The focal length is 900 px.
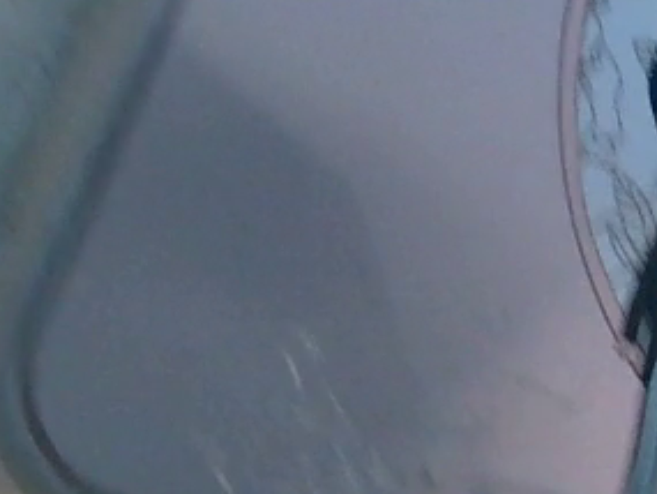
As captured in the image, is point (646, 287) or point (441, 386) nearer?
point (441, 386)

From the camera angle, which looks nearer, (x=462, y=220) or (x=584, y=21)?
(x=462, y=220)

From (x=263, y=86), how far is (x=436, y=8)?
0.112 ft

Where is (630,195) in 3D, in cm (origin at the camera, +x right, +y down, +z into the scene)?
(4.9, -0.8, 15.0)

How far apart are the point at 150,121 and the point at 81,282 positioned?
2.1cm

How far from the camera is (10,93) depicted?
0.600 feet

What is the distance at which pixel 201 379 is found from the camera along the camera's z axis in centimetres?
10.1

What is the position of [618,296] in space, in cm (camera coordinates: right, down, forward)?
(4.5, 0.8, 14.3)

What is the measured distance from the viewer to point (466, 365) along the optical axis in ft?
0.404

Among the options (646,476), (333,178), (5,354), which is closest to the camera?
(5,354)

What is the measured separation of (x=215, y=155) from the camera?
10.8 centimetres

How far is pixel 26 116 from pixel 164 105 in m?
0.090

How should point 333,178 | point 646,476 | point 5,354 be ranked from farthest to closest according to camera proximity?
point 646,476 → point 333,178 → point 5,354

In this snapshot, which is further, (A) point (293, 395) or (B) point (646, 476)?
(B) point (646, 476)

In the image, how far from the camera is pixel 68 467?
0.090 meters

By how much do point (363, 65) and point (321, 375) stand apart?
43 millimetres

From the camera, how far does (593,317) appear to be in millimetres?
139

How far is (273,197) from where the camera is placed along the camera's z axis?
0.111 meters

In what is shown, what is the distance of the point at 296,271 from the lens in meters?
0.111

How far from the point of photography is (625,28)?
15.8cm

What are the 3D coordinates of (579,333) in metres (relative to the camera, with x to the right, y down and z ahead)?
(0.038, 0.013, 0.137)

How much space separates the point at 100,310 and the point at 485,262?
57 millimetres
